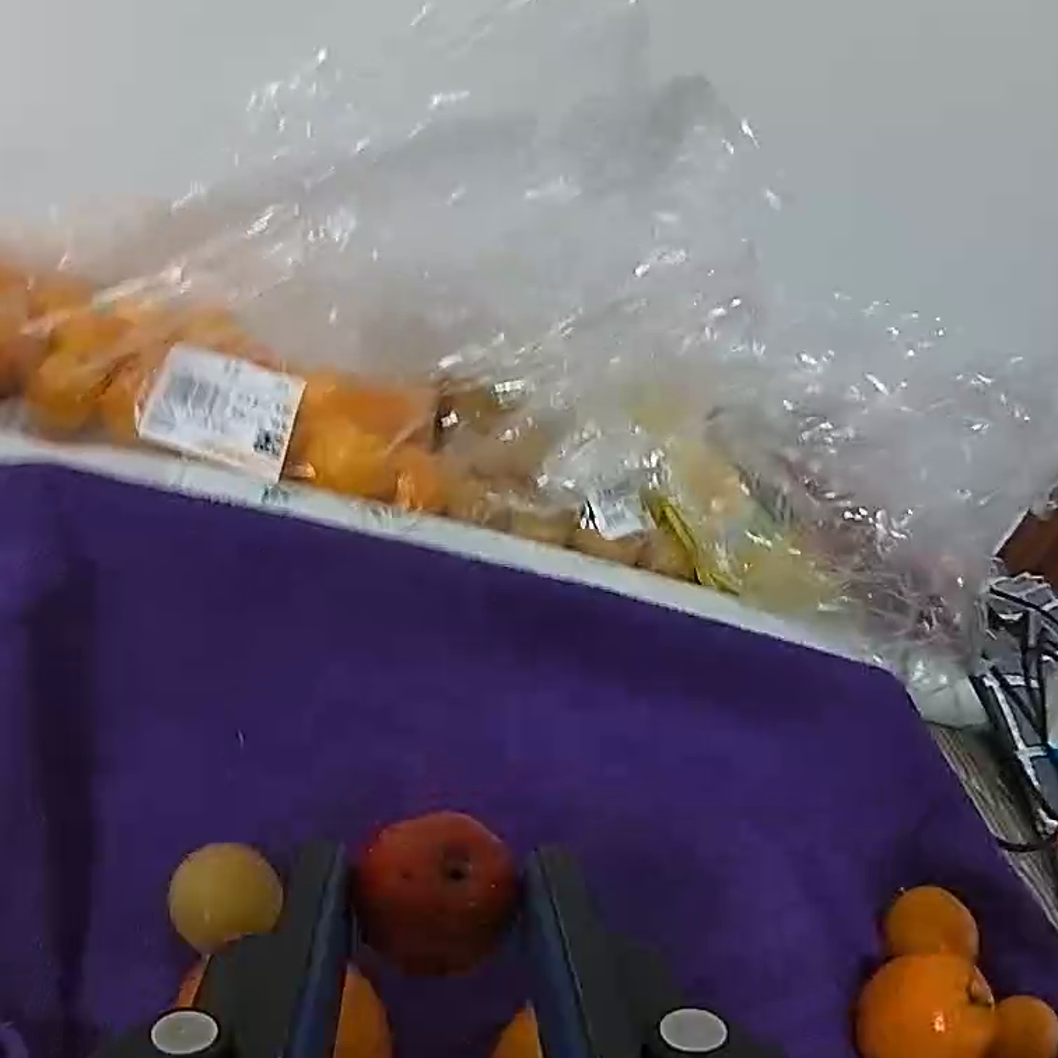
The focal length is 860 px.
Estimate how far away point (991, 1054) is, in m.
0.204
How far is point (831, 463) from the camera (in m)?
0.362
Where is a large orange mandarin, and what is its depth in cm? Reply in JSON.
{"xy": [925, 1008], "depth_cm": 19.5}
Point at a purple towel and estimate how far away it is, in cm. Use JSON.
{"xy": [140, 672], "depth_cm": 21.5}
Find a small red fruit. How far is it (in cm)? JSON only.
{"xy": [435, 880], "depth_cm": 11.6}
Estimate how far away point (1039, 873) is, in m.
0.338
